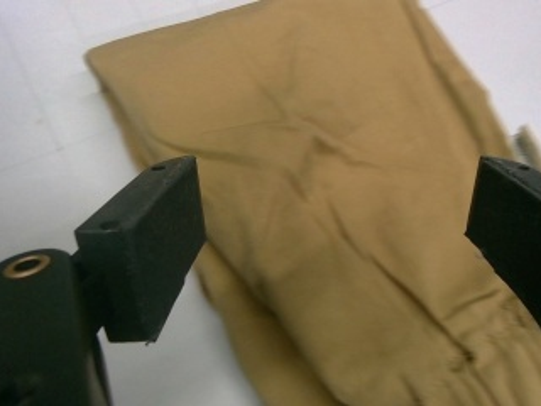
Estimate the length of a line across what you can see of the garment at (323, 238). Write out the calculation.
Actual size ≈ 14.6 cm
Endpoints: (207, 293), (509, 150)
Size in pixels = √((509 - 207)² + (293 - 150)²) = 334 px
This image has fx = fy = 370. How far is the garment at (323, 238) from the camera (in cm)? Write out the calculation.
Distance from the camera = focal length · actual size / size in pixels = 370 · 14.6 / 334 = 16.2 cm
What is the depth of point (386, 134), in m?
0.173
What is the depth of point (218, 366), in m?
0.143
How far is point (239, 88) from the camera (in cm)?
15.1
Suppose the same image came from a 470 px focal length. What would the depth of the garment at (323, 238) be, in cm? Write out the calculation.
Distance from the camera = focal length · actual size / size in pixels = 470 · 14.6 / 334 = 20.5 cm
